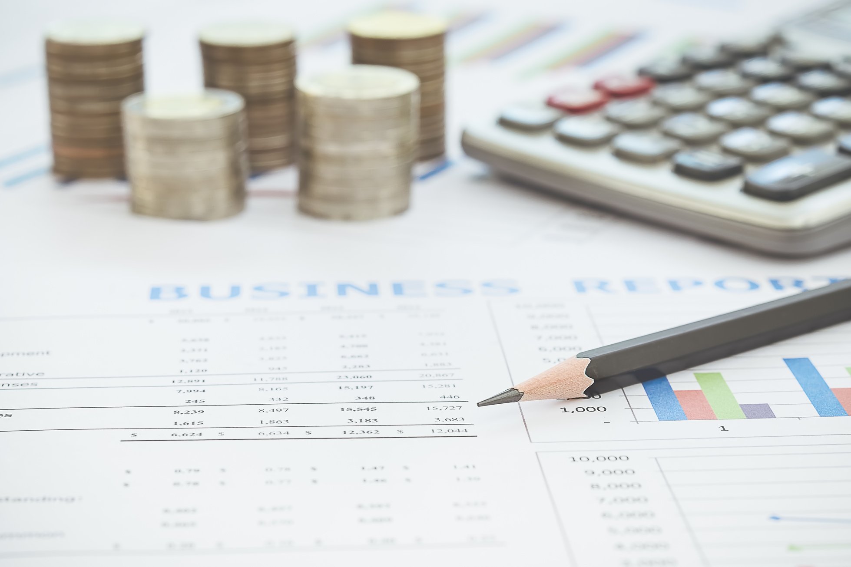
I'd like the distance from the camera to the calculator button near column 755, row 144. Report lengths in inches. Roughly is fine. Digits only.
11
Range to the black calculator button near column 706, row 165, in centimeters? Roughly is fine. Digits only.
28
